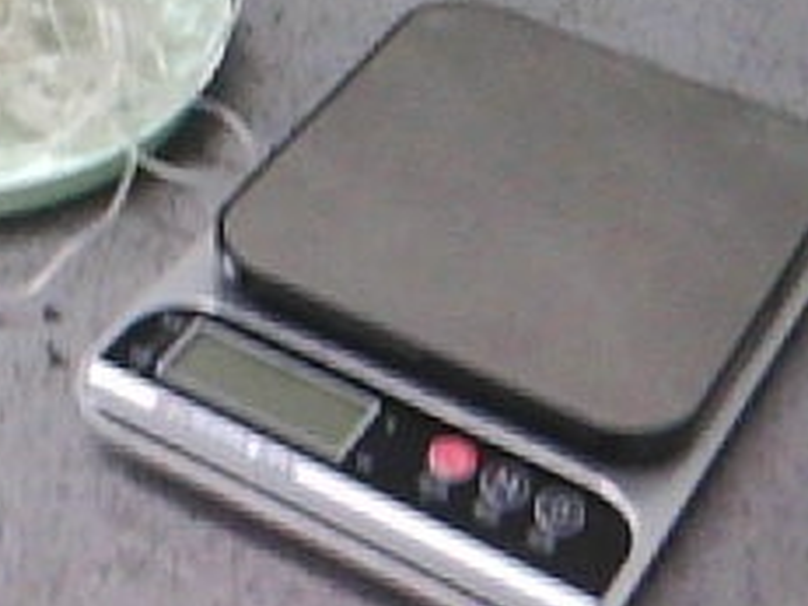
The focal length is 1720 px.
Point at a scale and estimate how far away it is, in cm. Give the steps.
Pixel: (470, 341)
Opposite edges: (262, 165), (721, 441)
Apparent size = √((721 − 262)² + (441 − 165)²) = 536 px
Actual size ≈ 14.1 cm
Distance from the camera = focal length × actual size / apparent size = 1720 × 14.1 / 536 = 45.2 cm
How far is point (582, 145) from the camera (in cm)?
47.7
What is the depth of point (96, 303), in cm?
48.3
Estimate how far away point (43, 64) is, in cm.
49.7
